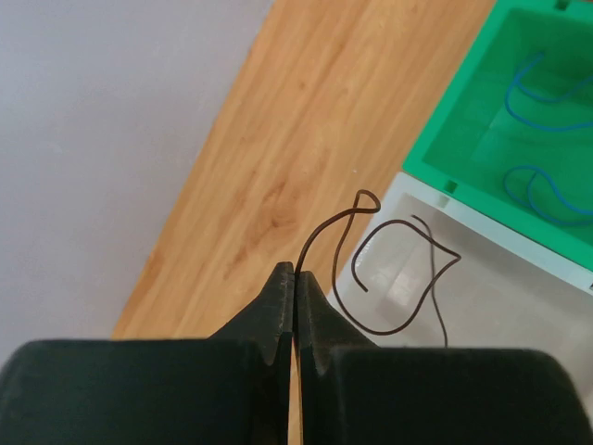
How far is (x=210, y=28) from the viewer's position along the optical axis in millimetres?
417

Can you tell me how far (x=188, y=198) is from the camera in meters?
0.49

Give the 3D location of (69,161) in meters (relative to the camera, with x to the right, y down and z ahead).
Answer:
(-0.224, -0.060, 0.394)

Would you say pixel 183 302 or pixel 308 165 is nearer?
pixel 308 165

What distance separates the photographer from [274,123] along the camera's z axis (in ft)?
1.40

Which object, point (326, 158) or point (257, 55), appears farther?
point (257, 55)

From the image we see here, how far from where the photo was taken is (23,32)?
31.5cm

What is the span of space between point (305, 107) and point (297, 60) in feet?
0.18

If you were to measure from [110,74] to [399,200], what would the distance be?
29.6 centimetres

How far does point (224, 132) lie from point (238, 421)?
45.8 centimetres

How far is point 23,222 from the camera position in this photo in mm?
395

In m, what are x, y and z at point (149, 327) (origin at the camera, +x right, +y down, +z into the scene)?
(-0.188, 0.135, 0.511)

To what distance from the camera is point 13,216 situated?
1.261ft

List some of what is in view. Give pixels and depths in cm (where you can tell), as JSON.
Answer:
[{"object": "thin black cable", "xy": [365, 288]}, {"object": "white bin", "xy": [538, 324], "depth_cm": 26.8}]

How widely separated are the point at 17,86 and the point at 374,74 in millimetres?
306

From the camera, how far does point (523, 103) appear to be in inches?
11.31

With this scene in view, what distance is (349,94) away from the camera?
377 millimetres

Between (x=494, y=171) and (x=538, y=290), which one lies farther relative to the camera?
(x=494, y=171)
